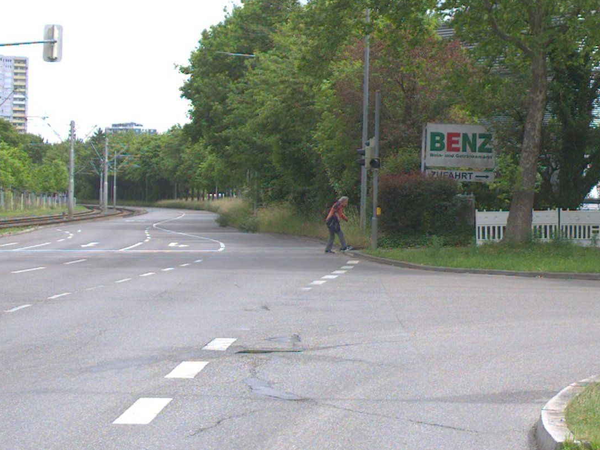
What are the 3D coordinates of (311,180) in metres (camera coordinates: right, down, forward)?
(0.48, -1.84, 79.49)

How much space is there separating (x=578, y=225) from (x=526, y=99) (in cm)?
753

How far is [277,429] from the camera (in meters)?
12.6

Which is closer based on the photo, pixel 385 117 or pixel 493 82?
pixel 493 82

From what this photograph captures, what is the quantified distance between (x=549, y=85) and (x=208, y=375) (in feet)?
104

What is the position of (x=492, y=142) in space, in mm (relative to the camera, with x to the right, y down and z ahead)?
(5569, -2383, 55067)

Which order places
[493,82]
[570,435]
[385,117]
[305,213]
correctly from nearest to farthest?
1. [570,435]
2. [493,82]
3. [385,117]
4. [305,213]

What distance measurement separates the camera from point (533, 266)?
129ft

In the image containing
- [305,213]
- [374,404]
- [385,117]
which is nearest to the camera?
[374,404]

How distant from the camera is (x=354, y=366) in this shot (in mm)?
17199

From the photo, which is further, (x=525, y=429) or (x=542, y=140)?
(x=542, y=140)

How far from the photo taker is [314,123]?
230 ft

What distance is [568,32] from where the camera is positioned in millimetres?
44388

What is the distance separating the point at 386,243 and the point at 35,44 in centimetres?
1172

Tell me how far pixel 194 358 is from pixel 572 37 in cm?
2834

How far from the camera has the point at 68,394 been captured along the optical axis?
47.7ft

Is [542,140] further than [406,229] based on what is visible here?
No

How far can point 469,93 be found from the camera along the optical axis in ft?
172

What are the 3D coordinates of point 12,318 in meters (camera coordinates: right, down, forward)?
(-3.50, 1.13, 23.41)

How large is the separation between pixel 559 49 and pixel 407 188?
980cm

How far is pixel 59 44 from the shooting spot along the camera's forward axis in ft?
174

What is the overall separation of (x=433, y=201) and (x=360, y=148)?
19.8 feet

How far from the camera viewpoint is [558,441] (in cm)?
1145
